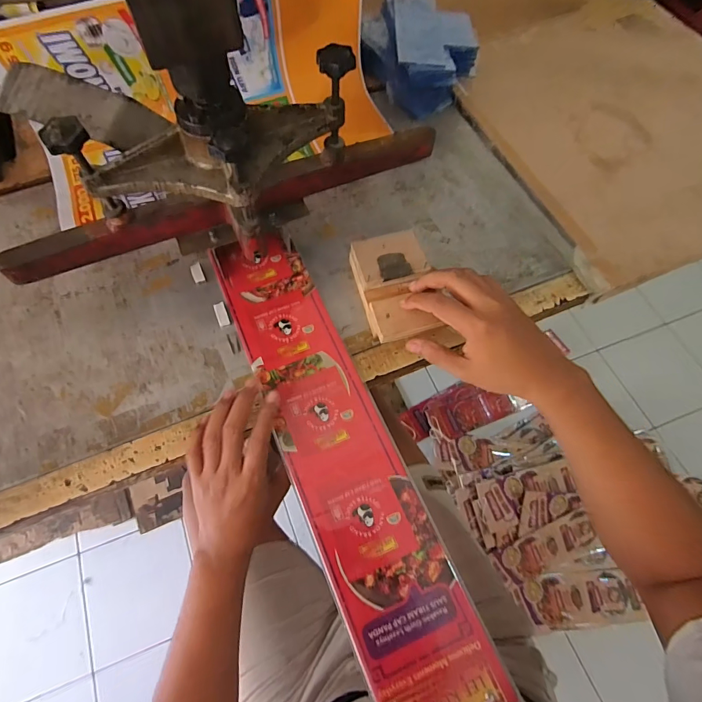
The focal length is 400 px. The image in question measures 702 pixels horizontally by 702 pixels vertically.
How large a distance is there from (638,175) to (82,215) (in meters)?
0.748

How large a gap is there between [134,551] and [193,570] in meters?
0.971

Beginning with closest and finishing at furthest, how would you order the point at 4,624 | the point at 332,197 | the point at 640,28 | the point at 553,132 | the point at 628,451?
the point at 628,451 < the point at 332,197 < the point at 553,132 < the point at 640,28 < the point at 4,624

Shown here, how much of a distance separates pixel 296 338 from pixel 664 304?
1.734 metres

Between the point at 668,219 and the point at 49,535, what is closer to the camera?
the point at 668,219

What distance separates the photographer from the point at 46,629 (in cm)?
103.6

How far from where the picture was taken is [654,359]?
168.1cm

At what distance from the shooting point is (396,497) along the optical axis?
38.4 centimetres

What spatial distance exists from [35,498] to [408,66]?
654mm

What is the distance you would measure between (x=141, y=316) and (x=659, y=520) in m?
0.567

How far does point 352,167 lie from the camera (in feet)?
1.514

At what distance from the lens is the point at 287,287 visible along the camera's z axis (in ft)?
1.556

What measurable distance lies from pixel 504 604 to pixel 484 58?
811 mm

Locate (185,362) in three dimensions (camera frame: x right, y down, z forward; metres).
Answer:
(-0.184, 0.012, 0.431)

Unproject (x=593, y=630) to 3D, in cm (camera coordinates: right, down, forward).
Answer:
(66.0, 76.6, 114.1)

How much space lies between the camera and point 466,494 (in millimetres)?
1096

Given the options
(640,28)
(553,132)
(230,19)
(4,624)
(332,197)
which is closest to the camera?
(230,19)

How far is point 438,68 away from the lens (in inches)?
20.82

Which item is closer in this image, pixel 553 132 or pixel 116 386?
pixel 116 386

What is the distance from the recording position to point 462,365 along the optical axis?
40.5 cm

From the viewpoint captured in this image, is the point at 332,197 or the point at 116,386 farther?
the point at 332,197

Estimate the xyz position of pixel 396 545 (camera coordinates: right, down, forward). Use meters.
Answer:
(0.040, 0.177, 0.367)

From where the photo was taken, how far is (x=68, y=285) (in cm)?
46.4
